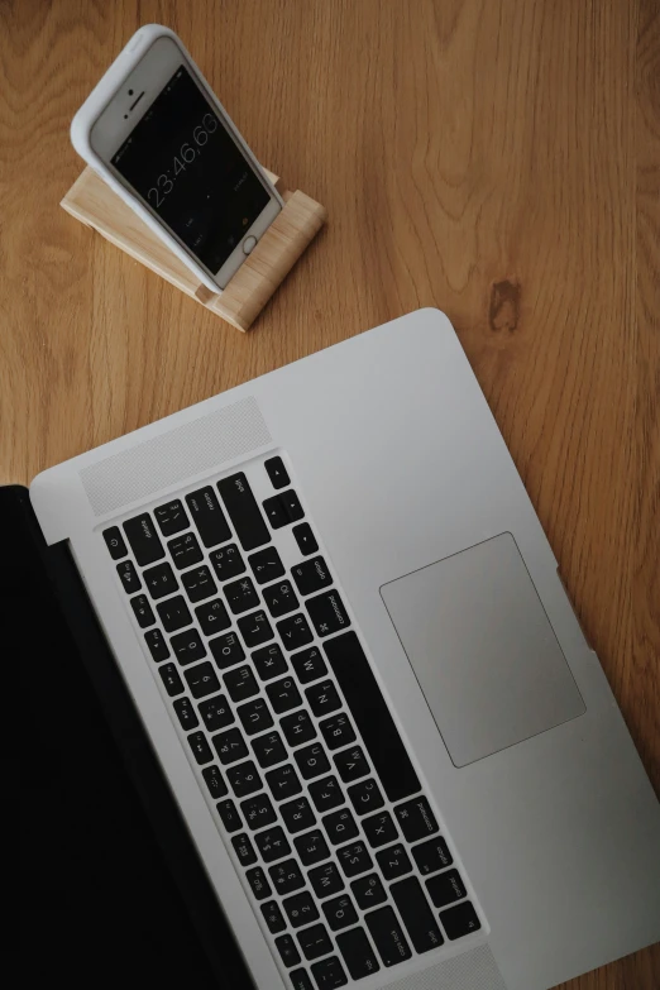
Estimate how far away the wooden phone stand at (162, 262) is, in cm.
67.9
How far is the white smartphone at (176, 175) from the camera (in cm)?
58.4
